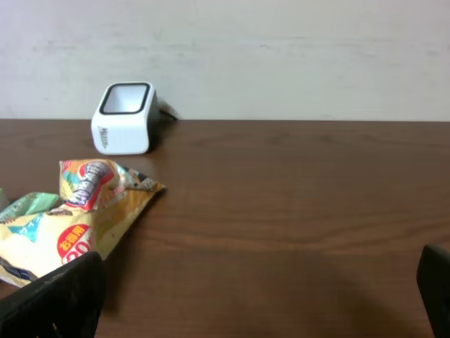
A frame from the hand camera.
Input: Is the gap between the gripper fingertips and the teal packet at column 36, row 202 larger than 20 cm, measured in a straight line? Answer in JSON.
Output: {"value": true}
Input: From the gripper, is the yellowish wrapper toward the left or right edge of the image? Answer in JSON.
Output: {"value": "left"}
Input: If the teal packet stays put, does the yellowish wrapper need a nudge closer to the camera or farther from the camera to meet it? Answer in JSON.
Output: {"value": "farther"}
